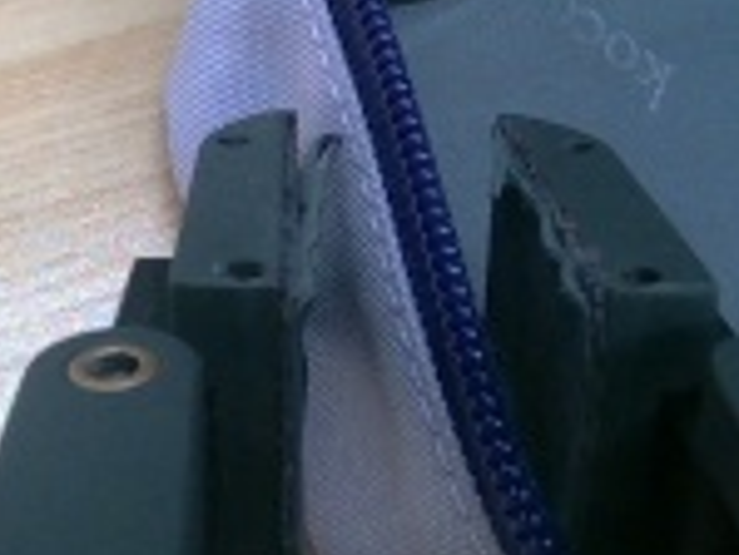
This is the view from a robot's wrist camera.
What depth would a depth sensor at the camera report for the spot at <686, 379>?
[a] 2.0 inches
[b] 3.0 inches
[b]
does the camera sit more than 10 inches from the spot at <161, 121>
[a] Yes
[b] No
[b]
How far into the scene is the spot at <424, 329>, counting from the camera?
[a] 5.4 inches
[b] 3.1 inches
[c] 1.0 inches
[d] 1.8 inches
[b]
